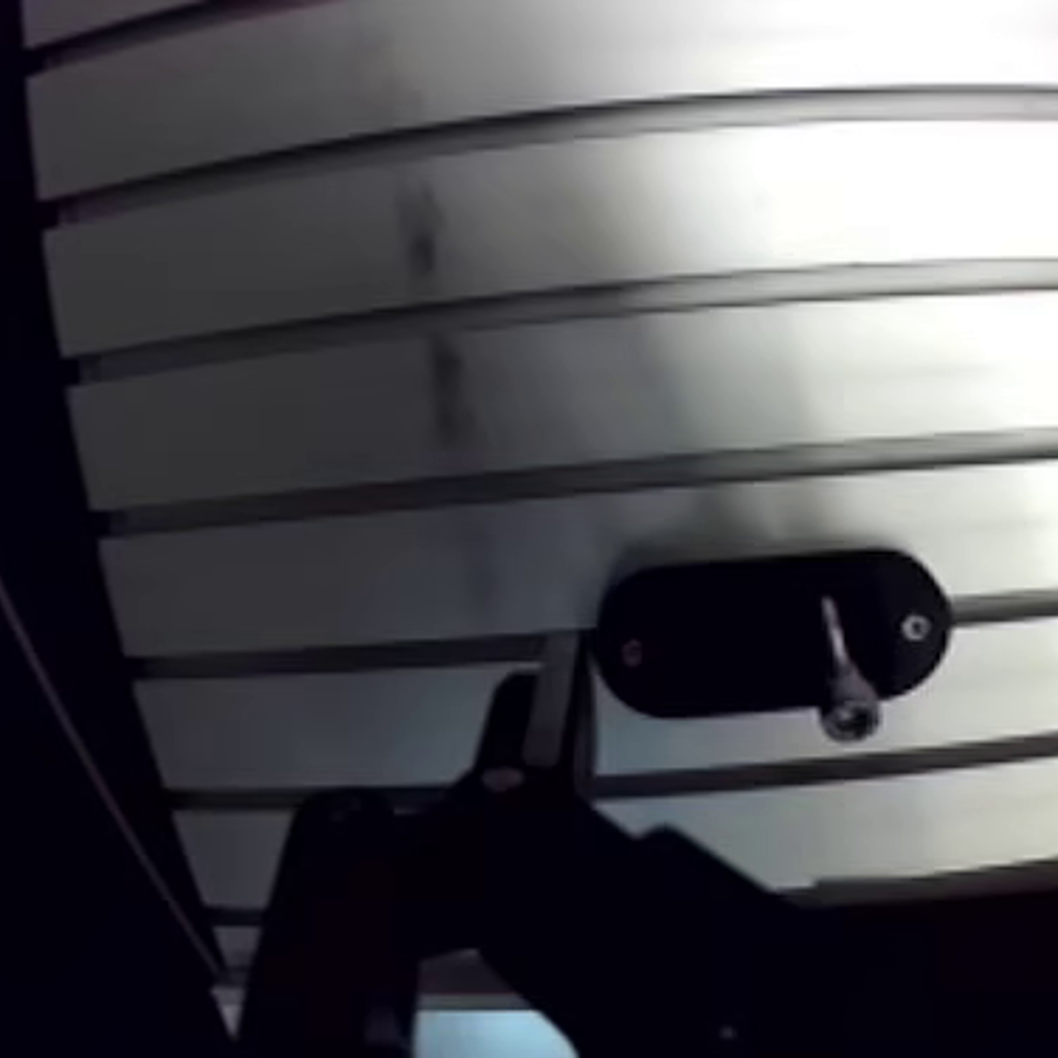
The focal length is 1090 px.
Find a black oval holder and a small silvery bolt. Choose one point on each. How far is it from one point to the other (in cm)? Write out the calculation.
Black oval holder: pixel (763, 631), depth ≈ 30.2 cm
Small silvery bolt: pixel (845, 676), depth ≈ 27.6 cm
Gap in the image plane ≈ 2.1 cm
Depth gap = 30.2 - 27.6 = 2.6 cm
Straight-line distance = sqrt(gap in the image plane^2 + depth gap^2) = sqrt(2.1^2 + 2.6^2) = 3.3 cm
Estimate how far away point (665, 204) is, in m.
0.283
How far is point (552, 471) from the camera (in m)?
0.311
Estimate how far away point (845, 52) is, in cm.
27.0
